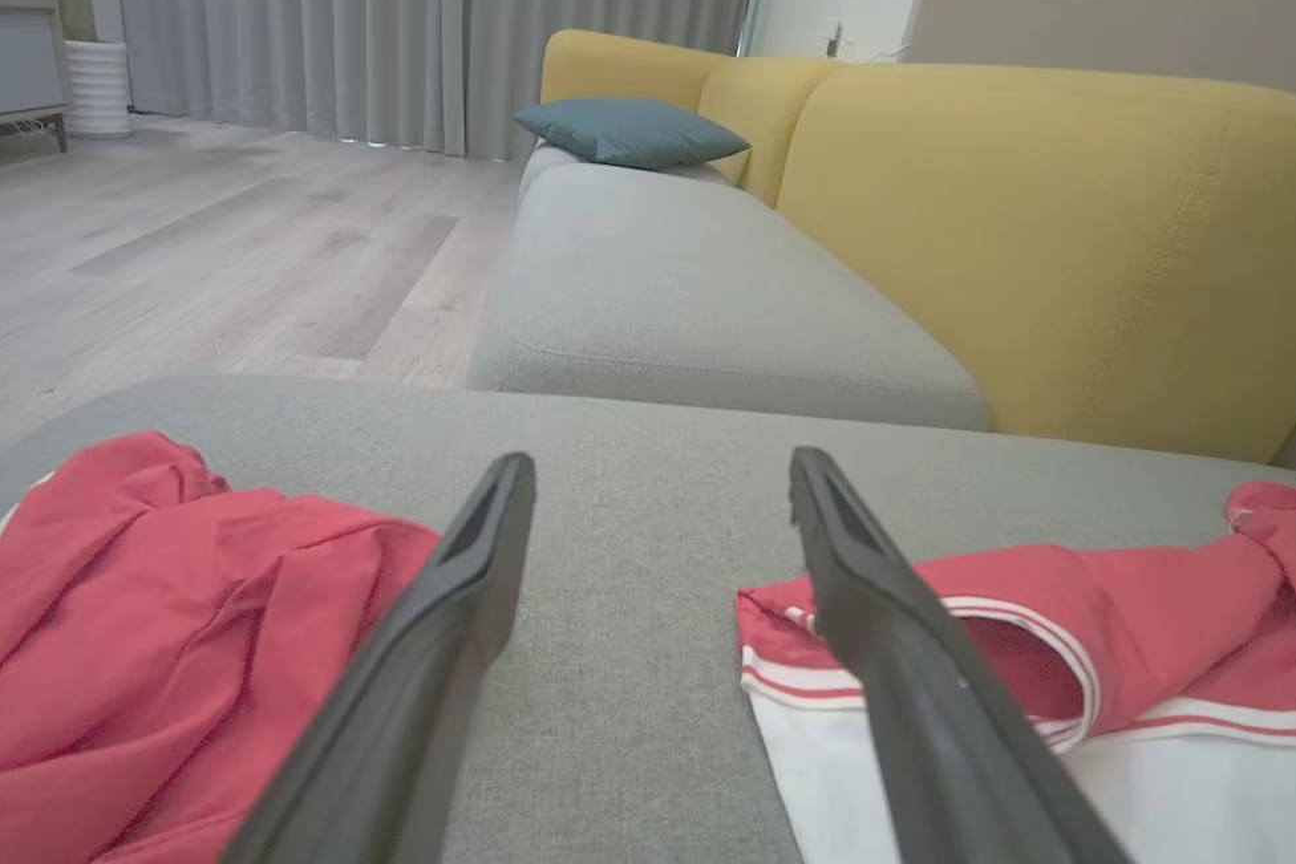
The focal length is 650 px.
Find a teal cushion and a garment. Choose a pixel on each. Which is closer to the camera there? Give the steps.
Teal cushion: pixel (631, 132), depth ≈ 160.6 cm
Garment: pixel (1197, 662), depth ≈ 25.8 cm
Depths: 25.8 < 160.6
Closer to the camera: garment
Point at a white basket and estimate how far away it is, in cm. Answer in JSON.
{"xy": [100, 118], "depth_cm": 250.4}
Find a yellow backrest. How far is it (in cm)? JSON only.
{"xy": [1126, 228], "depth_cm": 61.2}
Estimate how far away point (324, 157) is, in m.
2.841
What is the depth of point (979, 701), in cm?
6.2
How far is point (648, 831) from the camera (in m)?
0.200
